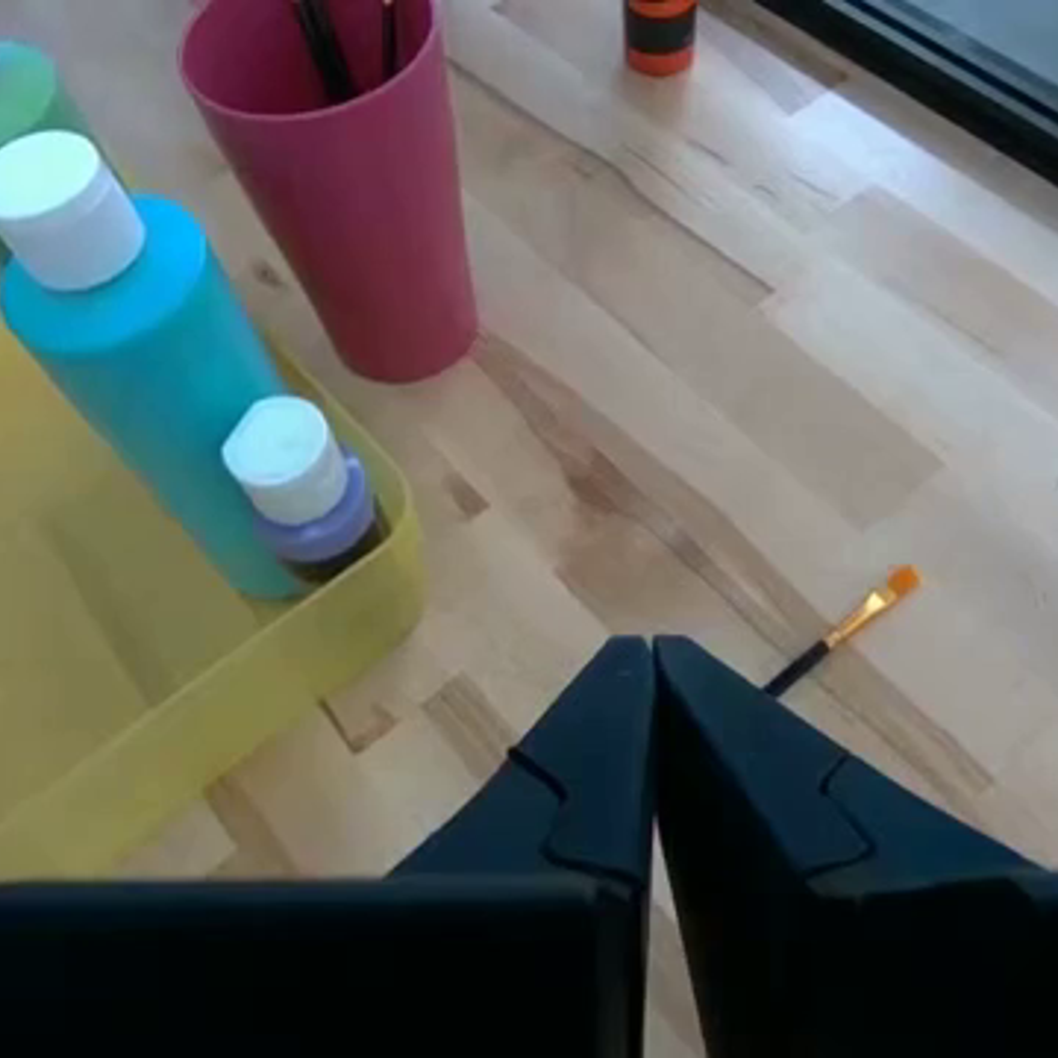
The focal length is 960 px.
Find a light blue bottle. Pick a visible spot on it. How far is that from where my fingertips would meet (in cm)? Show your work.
Where the fingertips would meet: at (668, 684), depth ~ 10.9 cm
Light blue bottle: at (121, 307), depth ~ 21.0 cm
Forward = object depth - fingertip depth = 21.0 - 10.9 = 10.1 cm
Right of the fingertips ~ -11.0 cm
Down from the fingertips ~ -6.6 cm
Total distance = sqrt(forward**2 + right**2 + down**2) = sqrt(10.1**2 + (-11.0)**2 + (-6.6)**2) = 16.3 cm
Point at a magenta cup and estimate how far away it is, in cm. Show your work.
Position in the image: (342, 166)
Edge pixels: (250, 198), (457, 173)
Size in the image = sqrt((457 - 250)**2 + (198 - 173)**2) = 209 px
True size ~ 6.3 cm
Depth = focal length * true size / size in the image = 960 * 6.3 / 209 = 28.9 cm
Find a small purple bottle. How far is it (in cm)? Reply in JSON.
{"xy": [304, 483], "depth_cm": 23.2}
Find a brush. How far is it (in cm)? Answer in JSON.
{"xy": [906, 577], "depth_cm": 31.5}
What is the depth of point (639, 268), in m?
0.390
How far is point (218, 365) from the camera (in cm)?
22.9
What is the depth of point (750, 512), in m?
0.333
